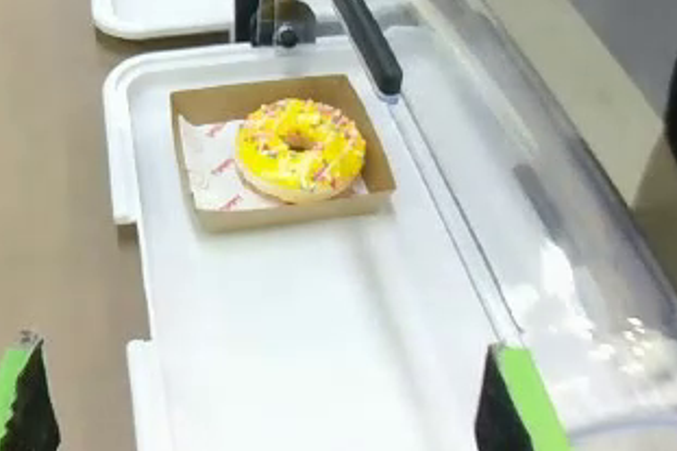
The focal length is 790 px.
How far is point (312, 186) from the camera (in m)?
0.537
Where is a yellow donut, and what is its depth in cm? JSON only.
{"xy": [301, 151], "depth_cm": 57.1}
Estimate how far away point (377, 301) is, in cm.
49.6
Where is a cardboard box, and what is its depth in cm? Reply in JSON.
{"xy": [238, 101], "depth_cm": 61.7}
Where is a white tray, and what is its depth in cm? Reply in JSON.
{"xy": [305, 380], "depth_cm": 45.5}
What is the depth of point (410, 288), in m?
0.503
